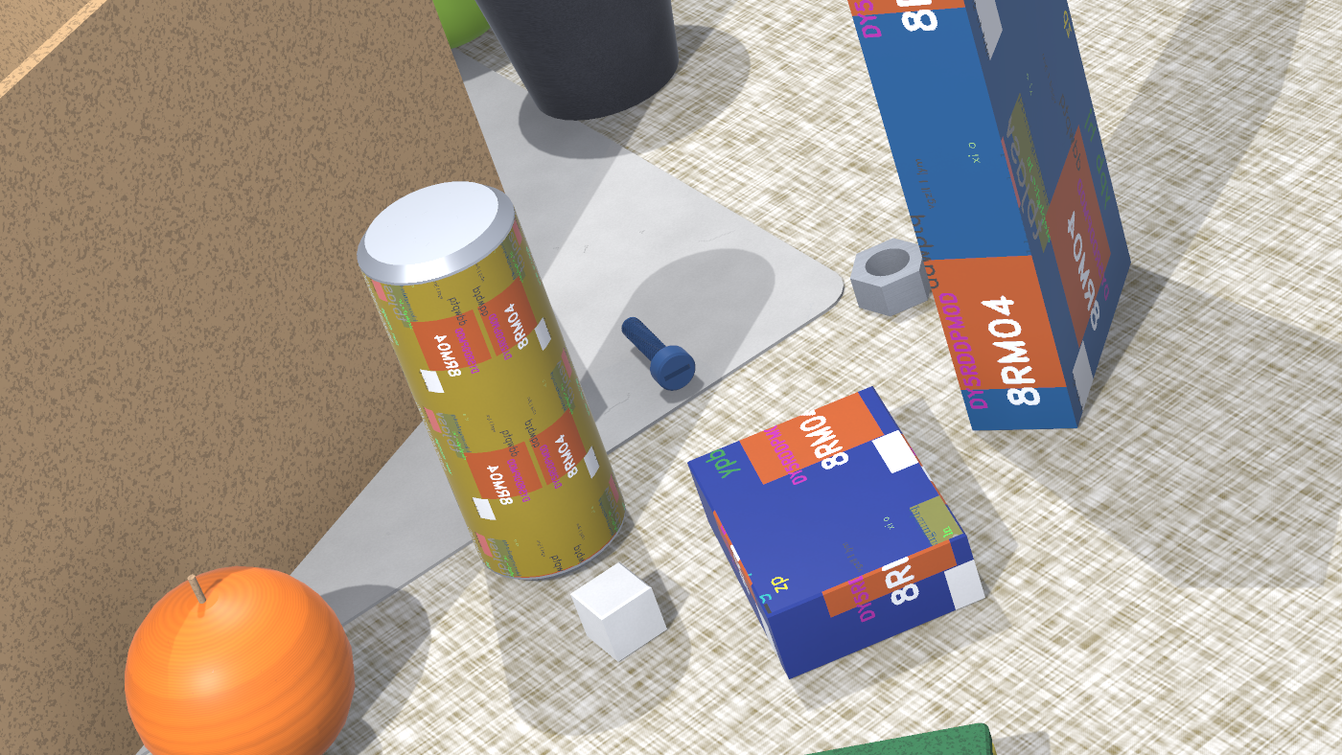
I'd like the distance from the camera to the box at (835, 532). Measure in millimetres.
1034 millimeters
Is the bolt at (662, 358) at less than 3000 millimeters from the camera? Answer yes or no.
Yes
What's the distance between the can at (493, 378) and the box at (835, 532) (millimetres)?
120 millimeters
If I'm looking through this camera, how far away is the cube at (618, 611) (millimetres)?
1049 millimeters
